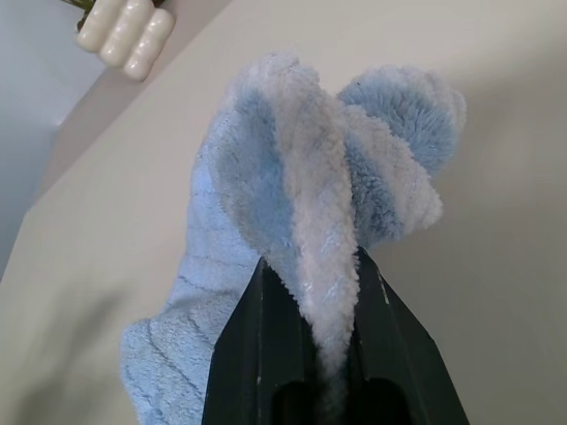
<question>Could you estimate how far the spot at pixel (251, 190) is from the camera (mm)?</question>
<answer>73</answer>
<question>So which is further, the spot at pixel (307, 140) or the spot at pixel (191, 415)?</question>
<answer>spot at pixel (191, 415)</answer>
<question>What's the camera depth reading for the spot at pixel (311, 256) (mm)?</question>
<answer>63</answer>
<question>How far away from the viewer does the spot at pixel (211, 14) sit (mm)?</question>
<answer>391</answer>
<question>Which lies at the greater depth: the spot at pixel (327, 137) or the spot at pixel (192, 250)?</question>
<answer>spot at pixel (192, 250)</answer>
